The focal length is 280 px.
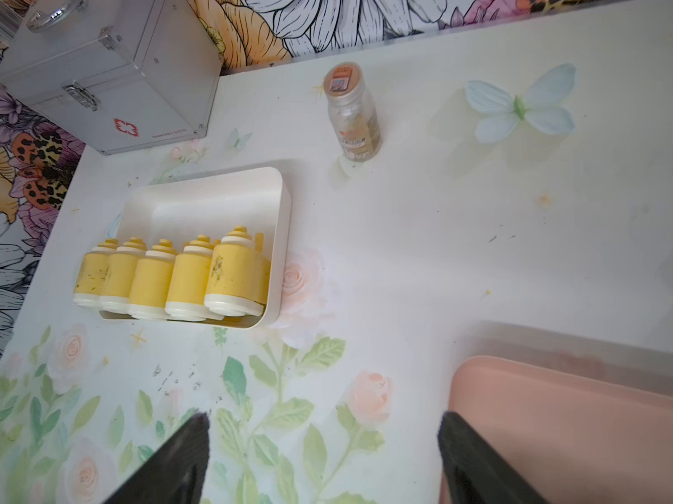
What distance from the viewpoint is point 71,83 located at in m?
0.394

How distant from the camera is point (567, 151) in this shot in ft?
0.966

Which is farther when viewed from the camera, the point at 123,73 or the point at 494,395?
the point at 123,73

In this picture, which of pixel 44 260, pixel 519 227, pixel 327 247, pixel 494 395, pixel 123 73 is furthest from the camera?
pixel 44 260

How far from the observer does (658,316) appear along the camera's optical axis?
0.236 m

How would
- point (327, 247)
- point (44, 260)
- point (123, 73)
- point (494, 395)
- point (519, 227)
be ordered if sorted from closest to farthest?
point (494, 395)
point (519, 227)
point (327, 247)
point (123, 73)
point (44, 260)

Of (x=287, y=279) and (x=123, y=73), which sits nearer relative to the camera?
(x=287, y=279)

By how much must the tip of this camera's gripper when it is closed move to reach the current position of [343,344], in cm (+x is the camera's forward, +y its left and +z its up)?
(20.6, -1.1, -3.8)

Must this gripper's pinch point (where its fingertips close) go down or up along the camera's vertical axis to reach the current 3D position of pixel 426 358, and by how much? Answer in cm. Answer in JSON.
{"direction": "down", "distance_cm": 4.2}

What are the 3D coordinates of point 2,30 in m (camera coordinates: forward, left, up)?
(0.511, 0.619, 0.383)

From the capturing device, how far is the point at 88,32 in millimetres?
346

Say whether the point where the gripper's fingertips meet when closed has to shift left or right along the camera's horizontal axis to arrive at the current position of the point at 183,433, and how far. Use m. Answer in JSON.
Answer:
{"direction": "left", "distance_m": 0.040}

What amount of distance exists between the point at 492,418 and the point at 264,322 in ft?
0.759

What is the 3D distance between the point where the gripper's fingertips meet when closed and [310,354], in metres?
0.221

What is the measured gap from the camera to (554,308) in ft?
0.843

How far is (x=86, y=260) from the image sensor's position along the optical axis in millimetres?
343

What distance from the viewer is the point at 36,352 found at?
44.4 centimetres

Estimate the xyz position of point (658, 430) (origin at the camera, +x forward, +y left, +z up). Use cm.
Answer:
(21.3, -23.6, -12.2)

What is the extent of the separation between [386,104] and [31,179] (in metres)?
0.722

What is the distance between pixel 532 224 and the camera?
0.928 ft

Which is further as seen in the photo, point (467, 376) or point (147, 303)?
point (147, 303)

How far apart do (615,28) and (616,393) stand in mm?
343

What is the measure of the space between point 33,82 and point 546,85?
670mm

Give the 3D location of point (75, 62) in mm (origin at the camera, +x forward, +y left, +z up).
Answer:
(365, 344, 232)

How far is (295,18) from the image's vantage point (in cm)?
43.8

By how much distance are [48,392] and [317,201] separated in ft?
1.640

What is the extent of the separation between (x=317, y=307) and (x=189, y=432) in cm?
24.2
